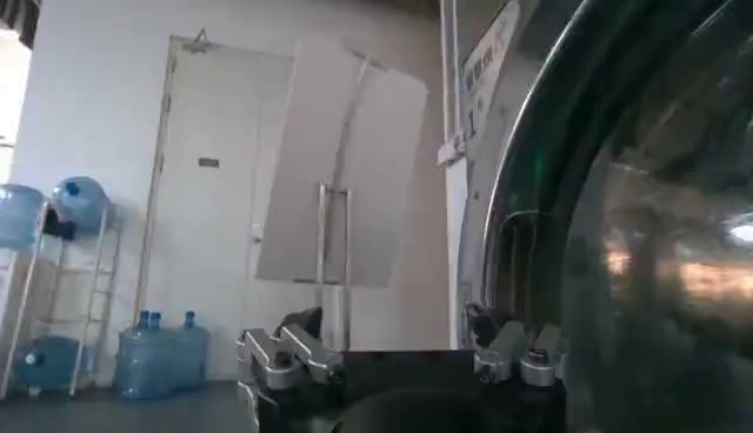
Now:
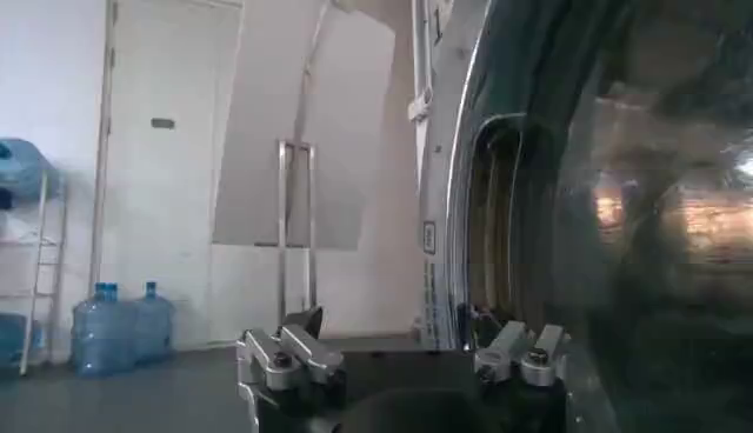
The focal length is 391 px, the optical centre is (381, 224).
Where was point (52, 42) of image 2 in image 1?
[120, 92]
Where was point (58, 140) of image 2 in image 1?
[117, 178]
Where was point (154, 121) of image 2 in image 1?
[201, 160]
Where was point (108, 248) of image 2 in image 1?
[154, 278]
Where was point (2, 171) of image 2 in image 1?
[70, 206]
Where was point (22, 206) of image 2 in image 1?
[83, 238]
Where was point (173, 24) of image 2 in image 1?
[224, 73]
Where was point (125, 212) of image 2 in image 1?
[171, 244]
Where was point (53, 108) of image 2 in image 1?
[116, 150]
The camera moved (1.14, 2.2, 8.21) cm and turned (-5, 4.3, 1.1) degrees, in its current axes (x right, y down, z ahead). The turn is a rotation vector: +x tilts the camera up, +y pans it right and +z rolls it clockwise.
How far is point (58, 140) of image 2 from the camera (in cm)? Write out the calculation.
Match in image 1: (117, 178)
Lens distortion: small
Corrected for the turn = (117, 178) rotated by (5, -4.3, -1.1) degrees = (66, 145)
Parallax in x = 66 − 58 = 8 px, too small to triangulate
Estimated depth ≈ 311.0 cm
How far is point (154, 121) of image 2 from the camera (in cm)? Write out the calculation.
Match in image 1: (201, 160)
Lens distortion: small
Corrected for the turn = (201, 160) rotated by (5, -4.3, -1.1) degrees = (159, 125)
Parallax in x = 159 − 154 = 5 px, too small to triangulate
Estimated depth ≈ 344.5 cm
